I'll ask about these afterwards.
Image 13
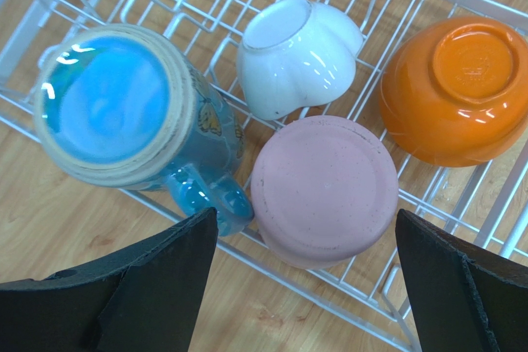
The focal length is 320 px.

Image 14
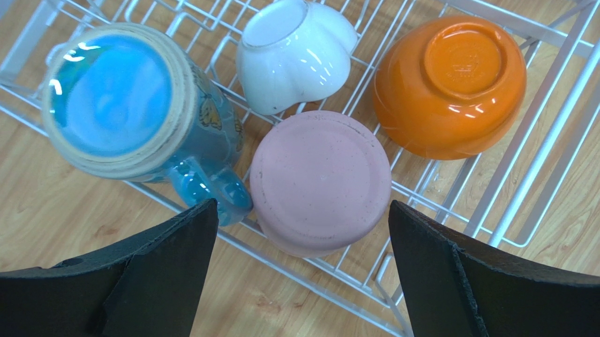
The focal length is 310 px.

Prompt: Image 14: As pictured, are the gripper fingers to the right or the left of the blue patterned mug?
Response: Right

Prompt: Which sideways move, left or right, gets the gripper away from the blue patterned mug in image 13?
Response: Right

